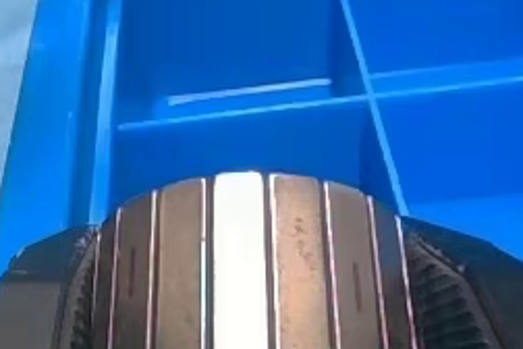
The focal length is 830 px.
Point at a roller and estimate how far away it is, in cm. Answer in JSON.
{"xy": [252, 341], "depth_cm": 7.6}
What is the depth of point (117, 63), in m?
0.19
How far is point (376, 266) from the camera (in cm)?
8.4
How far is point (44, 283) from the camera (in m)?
0.08
